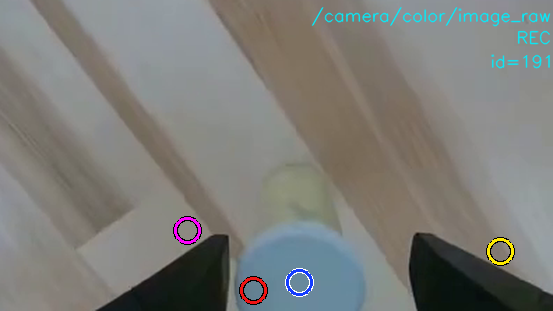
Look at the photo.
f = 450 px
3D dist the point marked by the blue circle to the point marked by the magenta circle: 2.8 inches
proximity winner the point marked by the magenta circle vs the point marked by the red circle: The point marked by the red circle
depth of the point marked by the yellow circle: 5.9 inches
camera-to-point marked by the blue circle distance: 3.4 inches
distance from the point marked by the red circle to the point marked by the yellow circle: 4.0 inches
